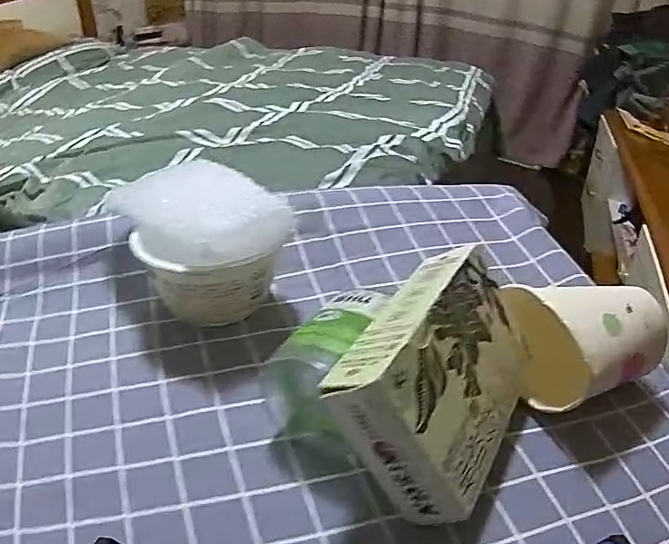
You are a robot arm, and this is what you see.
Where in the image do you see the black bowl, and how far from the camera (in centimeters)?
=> not in this picture
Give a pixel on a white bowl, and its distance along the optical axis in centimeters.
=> x=214, y=277, 29.5 centimetres
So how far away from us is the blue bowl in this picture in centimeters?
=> no blue bowl visible
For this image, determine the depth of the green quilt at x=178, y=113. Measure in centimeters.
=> 136.0 centimetres
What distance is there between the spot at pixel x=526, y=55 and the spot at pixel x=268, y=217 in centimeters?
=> 280.9 centimetres
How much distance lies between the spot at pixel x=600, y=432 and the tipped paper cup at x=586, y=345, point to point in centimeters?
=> 5.9 centimetres
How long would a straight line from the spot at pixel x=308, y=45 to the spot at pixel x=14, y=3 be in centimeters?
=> 162.0 centimetres
